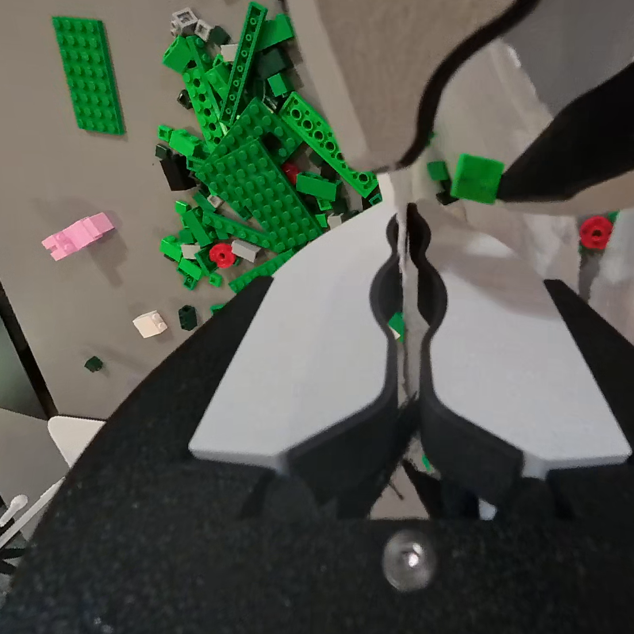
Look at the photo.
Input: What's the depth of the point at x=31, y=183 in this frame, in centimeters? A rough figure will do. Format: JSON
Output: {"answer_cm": 36}
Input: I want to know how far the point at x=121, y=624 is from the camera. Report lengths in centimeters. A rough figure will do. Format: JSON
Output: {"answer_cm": 5}
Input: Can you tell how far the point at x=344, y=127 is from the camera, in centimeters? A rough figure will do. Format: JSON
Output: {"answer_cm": 6}
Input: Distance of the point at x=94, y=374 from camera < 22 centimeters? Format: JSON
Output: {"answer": false}
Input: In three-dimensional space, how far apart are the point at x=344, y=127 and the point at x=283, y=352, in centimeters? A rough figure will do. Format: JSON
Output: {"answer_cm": 4}
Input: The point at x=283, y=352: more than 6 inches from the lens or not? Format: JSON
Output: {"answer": false}
